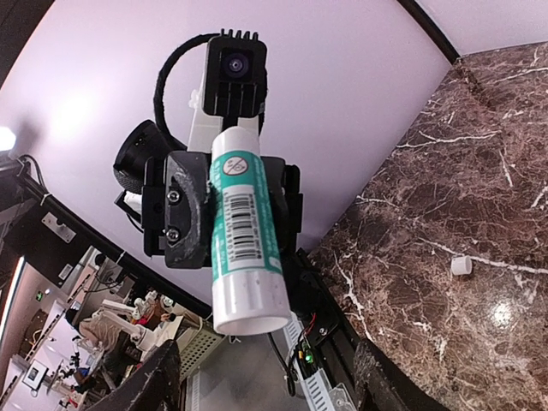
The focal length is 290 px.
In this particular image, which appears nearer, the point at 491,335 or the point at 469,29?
the point at 491,335

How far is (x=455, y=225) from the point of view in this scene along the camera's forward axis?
38.1 centimetres

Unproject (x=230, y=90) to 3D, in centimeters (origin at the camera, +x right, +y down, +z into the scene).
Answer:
(-2.1, -6.8, 16.3)

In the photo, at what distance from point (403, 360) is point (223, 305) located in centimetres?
35.0

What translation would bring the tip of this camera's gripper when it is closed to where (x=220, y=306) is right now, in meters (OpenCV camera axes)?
(-0.014, -0.023, -0.011)

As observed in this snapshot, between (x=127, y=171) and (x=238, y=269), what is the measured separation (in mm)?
196

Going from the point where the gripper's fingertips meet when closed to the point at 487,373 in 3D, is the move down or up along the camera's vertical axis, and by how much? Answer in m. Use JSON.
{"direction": "down", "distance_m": 0.126}

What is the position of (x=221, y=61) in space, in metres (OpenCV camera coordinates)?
(-0.026, -0.084, 0.156)

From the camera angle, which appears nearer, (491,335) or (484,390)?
(484,390)

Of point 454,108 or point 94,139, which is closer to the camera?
point 454,108

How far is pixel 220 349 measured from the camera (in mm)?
739

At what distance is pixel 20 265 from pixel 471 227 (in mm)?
5568

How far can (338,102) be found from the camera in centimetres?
66.5

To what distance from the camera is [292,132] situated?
66.7cm

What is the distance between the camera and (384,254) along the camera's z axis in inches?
18.98

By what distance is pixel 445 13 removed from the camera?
55.9cm

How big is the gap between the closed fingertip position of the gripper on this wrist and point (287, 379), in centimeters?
44.2

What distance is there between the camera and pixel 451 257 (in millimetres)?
357

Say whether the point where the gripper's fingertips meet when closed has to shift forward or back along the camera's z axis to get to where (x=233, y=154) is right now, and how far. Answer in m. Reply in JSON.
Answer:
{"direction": "forward", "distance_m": 0.018}

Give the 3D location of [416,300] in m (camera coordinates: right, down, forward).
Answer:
(0.214, 0.133, 0.366)

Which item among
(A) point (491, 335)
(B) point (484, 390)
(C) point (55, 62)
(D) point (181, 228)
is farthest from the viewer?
(C) point (55, 62)

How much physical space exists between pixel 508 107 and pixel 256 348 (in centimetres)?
71.9

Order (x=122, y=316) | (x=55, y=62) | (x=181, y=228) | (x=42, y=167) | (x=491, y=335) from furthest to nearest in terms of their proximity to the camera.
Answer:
(x=122, y=316)
(x=42, y=167)
(x=55, y=62)
(x=491, y=335)
(x=181, y=228)

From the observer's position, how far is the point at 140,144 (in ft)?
0.768

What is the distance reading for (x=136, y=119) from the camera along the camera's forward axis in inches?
23.87

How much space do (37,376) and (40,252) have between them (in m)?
2.754

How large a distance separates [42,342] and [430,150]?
4004 mm
